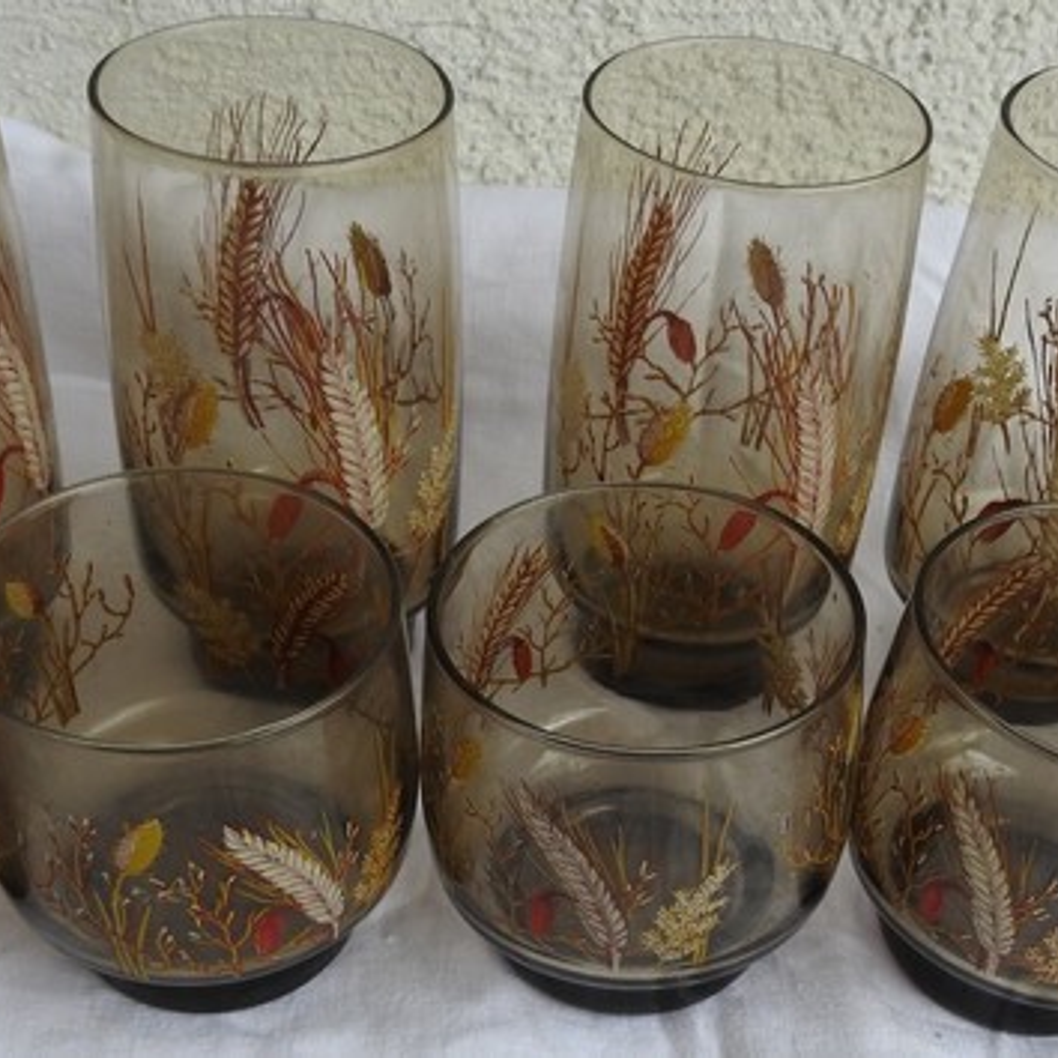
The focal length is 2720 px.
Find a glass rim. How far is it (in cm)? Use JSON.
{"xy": [210, 742], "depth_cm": 41.6}
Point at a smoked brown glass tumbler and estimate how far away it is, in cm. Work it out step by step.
Pixel: (288, 264)
Edges: (216, 19), (407, 605)
Size in the image = √((407 - 216)² + (605 - 19)²) = 616 px
Real size ≈ 11.4 cm
Depth = focal length × real size / size in the image = 2720 × 11.4 / 616 = 50.3 cm
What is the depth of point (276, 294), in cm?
49.5
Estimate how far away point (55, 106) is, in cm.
62.6
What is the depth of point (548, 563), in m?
0.486
